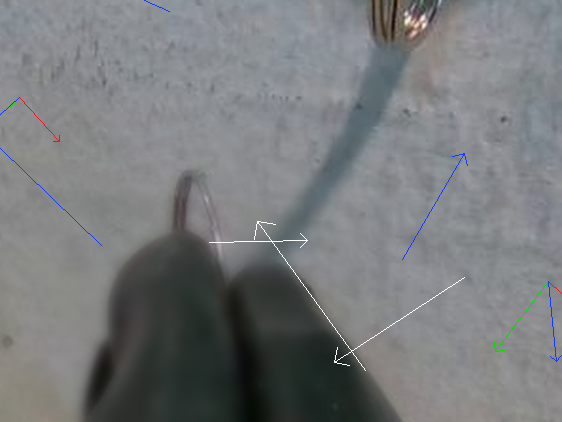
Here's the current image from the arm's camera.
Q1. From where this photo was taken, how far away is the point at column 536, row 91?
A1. I'd say 4.4 in.

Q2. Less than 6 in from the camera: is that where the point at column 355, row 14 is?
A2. yep

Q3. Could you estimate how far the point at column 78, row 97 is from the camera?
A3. Maybe 6.1 in.

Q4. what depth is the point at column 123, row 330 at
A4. About 3.2 in.

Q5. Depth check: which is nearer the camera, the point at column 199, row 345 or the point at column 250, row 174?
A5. The point at column 199, row 345 sits closer.

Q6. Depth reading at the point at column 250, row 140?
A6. The camera is 5.4 in from the point at column 250, row 140.

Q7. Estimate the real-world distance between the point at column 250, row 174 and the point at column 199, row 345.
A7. About 2.7 in.

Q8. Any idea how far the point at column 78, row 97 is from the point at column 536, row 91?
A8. About 3.5 in.

